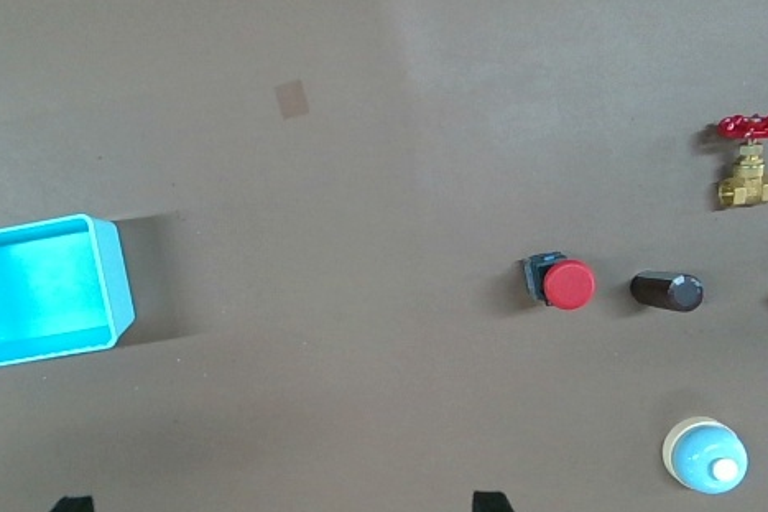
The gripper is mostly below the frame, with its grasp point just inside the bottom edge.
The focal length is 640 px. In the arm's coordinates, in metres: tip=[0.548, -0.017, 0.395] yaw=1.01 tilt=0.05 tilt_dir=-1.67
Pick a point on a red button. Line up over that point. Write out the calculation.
Red button: at (569, 283)
Spot straight below the gripper: (337, 287)
Gap right in the image ≈ 0.178 m
Gap up in the image ≈ 0.012 m
Image right, in the arm's axes = (cos(yaw), sin(yaw)) = (cos(1.01), sin(1.01)) = (0.532, 0.847)
Image up, in the arm's axes = (-sin(yaw), cos(yaw)) = (-0.847, 0.532)
Move = gap right · image right + gap up · image up = 0.178 · (0.532, 0.847) + 0.012 · (-0.847, 0.532) = (0.085, 0.157) m
Target = tip + move = (0.548, -0.017) + (0.085, 0.157) = (0.633, 0.140) m
Length of the move = √(0.085² + 0.157²) = 0.179 m
Lined up before the move (within 0.02 m)? 0.179 ≥ 0.02, so no
